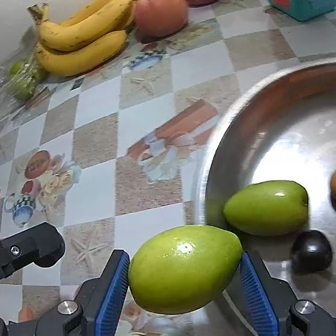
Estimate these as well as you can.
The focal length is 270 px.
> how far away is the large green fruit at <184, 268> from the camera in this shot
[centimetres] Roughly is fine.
About 11 centimetres.
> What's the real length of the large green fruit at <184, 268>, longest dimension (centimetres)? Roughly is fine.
5 centimetres end to end.
